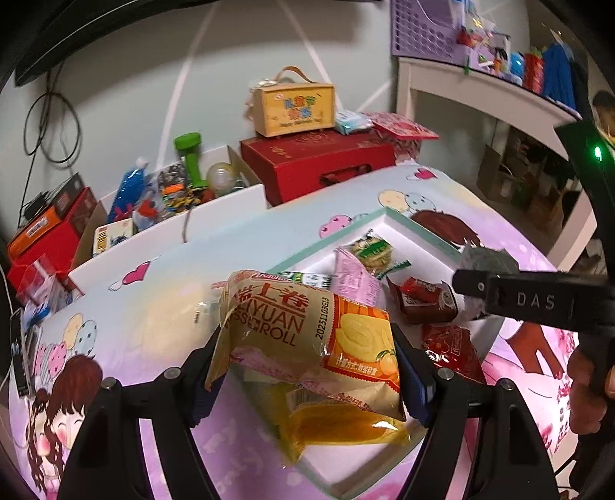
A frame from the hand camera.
Roughly how far is the spot at pixel (x=278, y=223) from the spot at pixel (x=374, y=436) in the actual scene? (in millimeters)
319 mm
Roughly how far is the spot at pixel (x=243, y=229) from the spot at pixel (x=392, y=390) in the actual scene? (in millimeters)
339 mm
Roughly how far is the spot at pixel (x=254, y=74) from the spot at pixel (x=236, y=291) in the actual scene? (in millimeters)
641 mm
The spot at pixel (x=236, y=291) is it farther from camera than the spot at pixel (x=319, y=104)?
nope
Depth estimate for the spot at pixel (x=392, y=390), please. (in millimeters)
77 mm
depth check: the spot at pixel (x=278, y=223) vs the spot at pixel (x=254, y=74), which is farther
the spot at pixel (x=254, y=74)
Which is farther from the spot the photo was taken from, the spot at pixel (x=374, y=436) or the spot at pixel (x=243, y=229)?
the spot at pixel (x=243, y=229)
